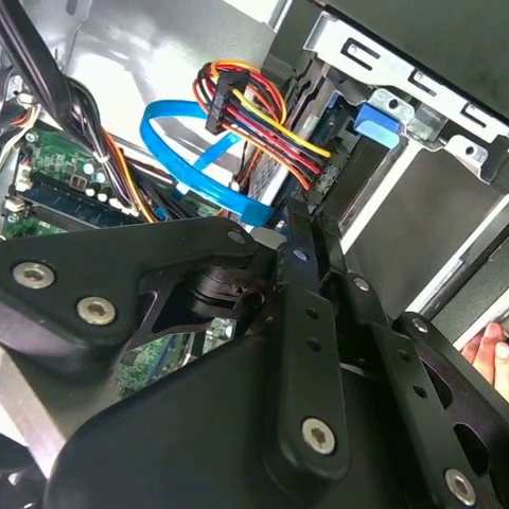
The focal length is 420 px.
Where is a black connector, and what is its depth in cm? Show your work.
Position in the image: (232, 80)
Endpoints: (210, 131), (237, 71)
Size in the image = sqrt((237 - 210)^2 + (131 - 71)^2) = 66 px
Physical size: about 2.5 cm
Depth = focal length * physical size / size in the image = 420 * 2.5 / 66 = 15.9 cm
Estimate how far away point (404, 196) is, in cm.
27.7
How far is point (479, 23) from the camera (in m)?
0.12
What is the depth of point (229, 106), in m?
0.16
